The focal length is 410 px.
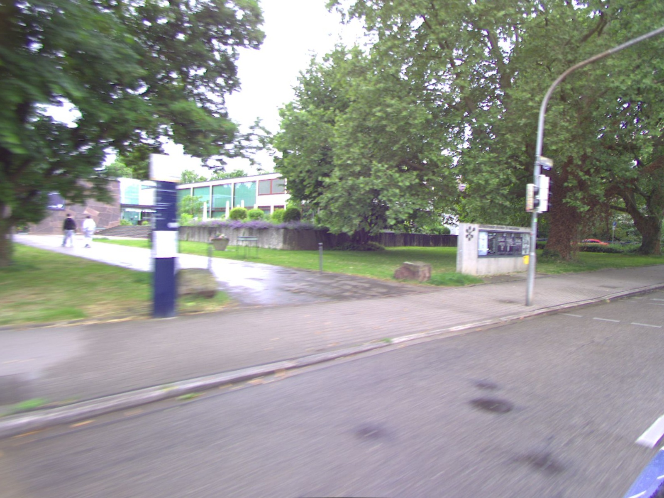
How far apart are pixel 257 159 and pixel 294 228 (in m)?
15.1

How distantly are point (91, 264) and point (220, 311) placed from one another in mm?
7658

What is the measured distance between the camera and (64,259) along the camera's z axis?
14426mm

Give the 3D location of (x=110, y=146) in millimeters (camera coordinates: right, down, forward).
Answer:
(-6797, -3043, 12830)

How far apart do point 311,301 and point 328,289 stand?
1.73m

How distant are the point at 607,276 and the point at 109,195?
59.3ft

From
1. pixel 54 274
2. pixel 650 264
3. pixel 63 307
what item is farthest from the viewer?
pixel 650 264

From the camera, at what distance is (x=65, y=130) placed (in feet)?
33.9

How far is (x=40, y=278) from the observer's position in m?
9.43

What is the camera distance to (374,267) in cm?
1638

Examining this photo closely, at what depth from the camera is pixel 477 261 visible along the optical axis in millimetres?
14459

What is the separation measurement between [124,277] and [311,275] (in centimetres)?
540

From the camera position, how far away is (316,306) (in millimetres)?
8346

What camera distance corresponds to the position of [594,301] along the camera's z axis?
11.0m

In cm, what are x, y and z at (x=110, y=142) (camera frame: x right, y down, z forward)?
(-689, -317, 1298)

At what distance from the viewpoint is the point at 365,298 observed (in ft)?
31.7

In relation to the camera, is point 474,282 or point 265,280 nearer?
point 265,280

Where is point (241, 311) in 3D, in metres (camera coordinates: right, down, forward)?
(-1.63, 1.08, 7.47)

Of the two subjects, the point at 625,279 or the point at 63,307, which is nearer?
the point at 63,307

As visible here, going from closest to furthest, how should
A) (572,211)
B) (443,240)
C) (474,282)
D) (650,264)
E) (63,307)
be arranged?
(63,307) < (474,282) < (572,211) < (650,264) < (443,240)

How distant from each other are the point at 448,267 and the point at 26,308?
14.0m

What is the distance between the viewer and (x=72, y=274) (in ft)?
33.6

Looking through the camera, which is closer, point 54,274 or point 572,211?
point 54,274
